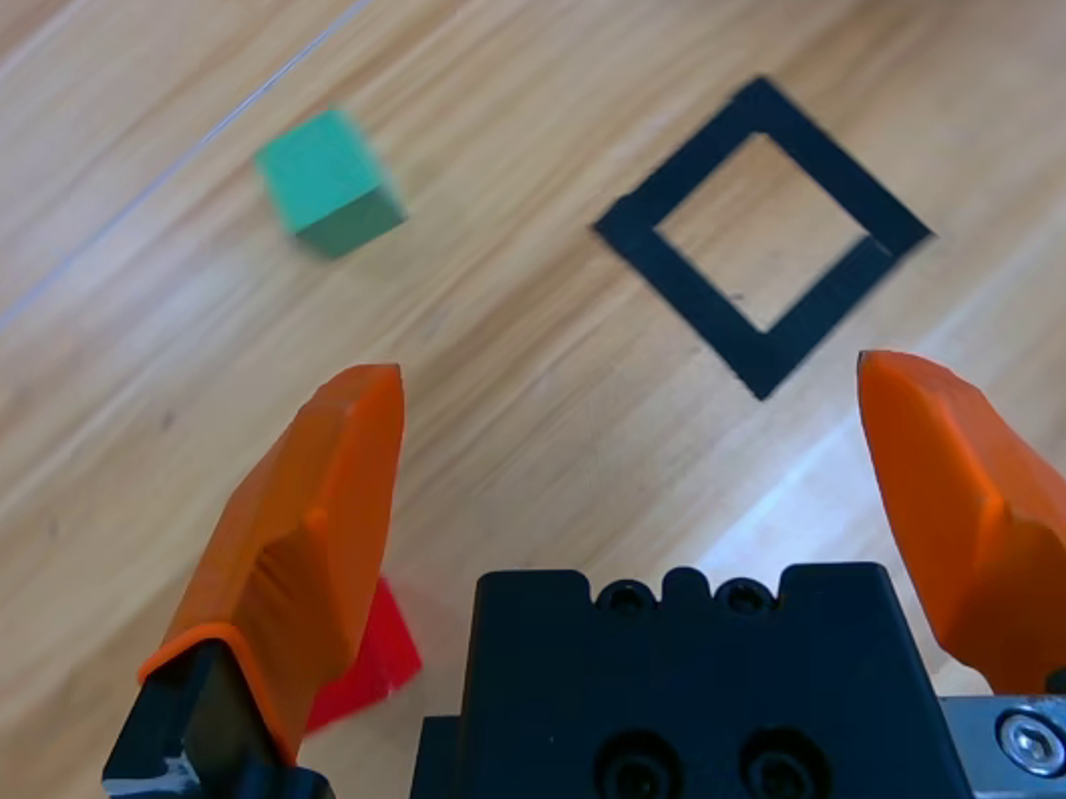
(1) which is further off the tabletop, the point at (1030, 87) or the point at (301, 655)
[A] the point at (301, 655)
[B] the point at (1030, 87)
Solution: [A]
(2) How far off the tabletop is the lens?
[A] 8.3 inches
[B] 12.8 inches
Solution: [B]
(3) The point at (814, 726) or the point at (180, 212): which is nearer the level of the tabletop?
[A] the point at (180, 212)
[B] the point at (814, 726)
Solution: [A]
